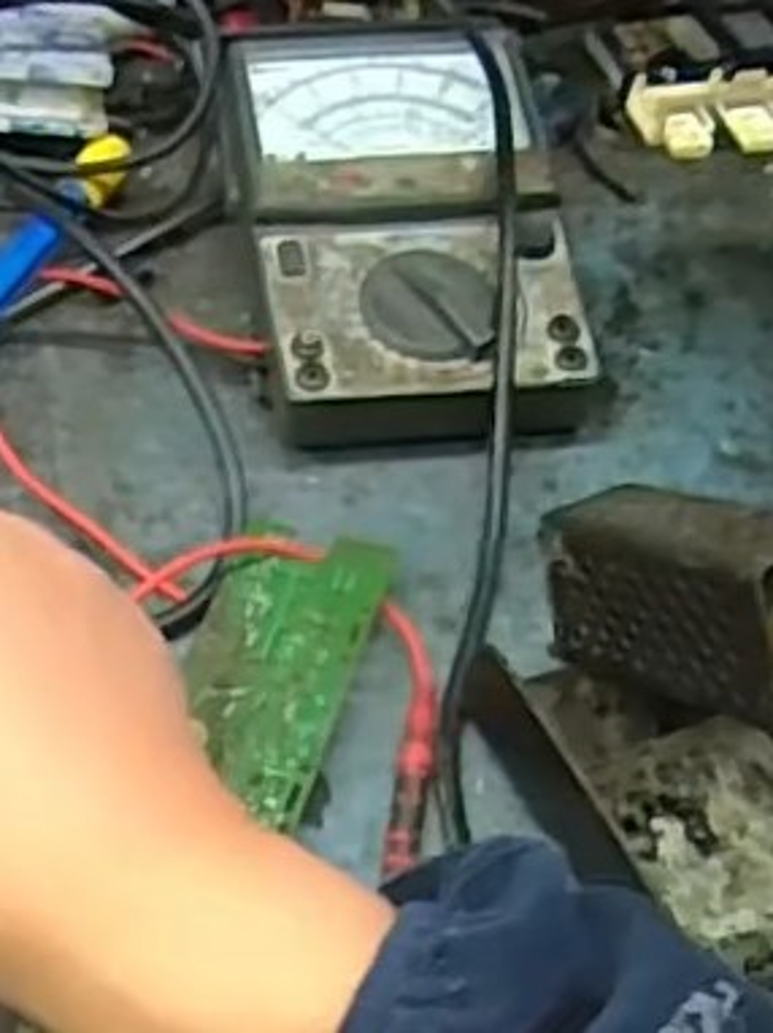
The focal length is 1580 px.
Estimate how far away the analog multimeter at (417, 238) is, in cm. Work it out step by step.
Opposite edges: (411, 31), (411, 442)
Real span: about 15.0 cm
Span in pixels = 442 - 31 = 411 px
Distance from the camera = focal length * real span / span in pixels = 1580 * 15.0 / 411 = 57.7 cm
